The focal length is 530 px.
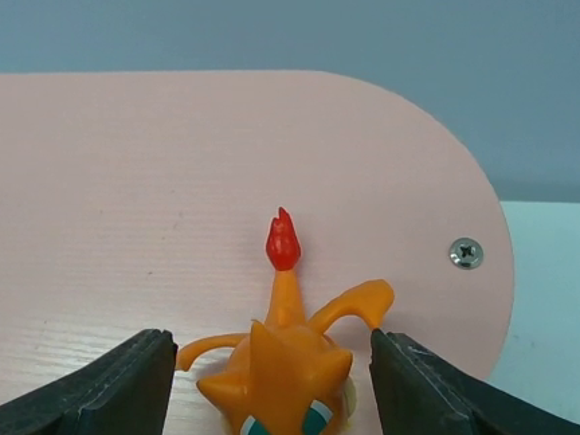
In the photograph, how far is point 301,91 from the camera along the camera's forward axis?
24.1 cm

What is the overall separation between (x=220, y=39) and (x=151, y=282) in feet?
1.049

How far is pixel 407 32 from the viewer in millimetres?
443

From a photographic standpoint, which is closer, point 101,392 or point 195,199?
point 101,392

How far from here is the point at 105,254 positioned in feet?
0.693

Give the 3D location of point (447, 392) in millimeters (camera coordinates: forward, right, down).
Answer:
(96, 29, 32)

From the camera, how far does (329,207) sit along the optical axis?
215mm

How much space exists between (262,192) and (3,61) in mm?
437

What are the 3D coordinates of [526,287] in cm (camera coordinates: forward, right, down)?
(56.9, 25.4, 7.6)

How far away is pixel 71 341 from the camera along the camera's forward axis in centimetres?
19.5

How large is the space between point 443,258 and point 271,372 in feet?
0.314

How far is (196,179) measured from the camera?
0.736 feet

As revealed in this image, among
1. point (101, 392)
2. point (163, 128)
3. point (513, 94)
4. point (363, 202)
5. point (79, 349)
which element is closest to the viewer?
point (101, 392)

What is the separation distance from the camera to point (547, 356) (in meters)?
0.533

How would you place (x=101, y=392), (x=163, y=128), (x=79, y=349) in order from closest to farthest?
(x=101, y=392) < (x=79, y=349) < (x=163, y=128)

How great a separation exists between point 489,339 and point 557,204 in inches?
19.40

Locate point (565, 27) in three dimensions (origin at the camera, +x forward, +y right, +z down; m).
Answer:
(0.422, 0.214, -0.147)

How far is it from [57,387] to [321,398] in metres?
0.071

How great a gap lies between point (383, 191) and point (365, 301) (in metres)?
0.056

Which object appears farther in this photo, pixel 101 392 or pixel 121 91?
pixel 121 91

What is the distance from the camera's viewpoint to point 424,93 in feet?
1.635

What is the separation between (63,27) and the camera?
478mm
